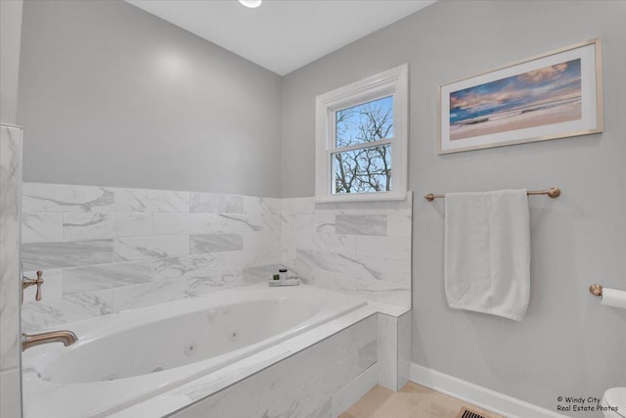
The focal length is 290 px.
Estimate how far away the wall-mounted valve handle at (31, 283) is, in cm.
75.1
